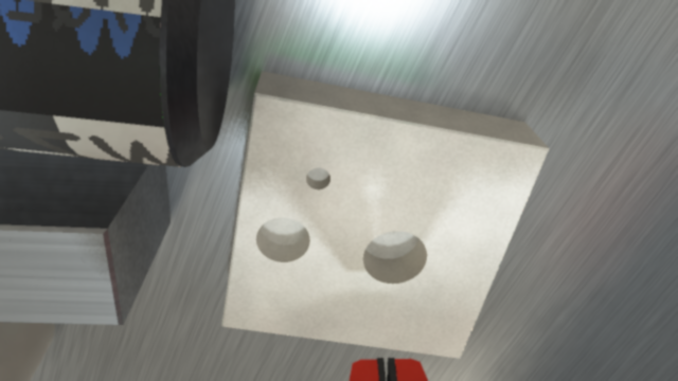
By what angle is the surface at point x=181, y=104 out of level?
roughly 47 degrees
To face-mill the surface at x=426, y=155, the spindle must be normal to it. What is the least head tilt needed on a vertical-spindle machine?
roughly 0 degrees
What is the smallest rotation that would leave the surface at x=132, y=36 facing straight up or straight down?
roughly 13 degrees
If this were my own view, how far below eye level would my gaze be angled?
roughly 62 degrees
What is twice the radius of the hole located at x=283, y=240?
roughly 14 millimeters
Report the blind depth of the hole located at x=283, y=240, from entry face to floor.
roughly 8 millimeters
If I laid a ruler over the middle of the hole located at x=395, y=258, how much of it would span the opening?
roughly 17 millimeters
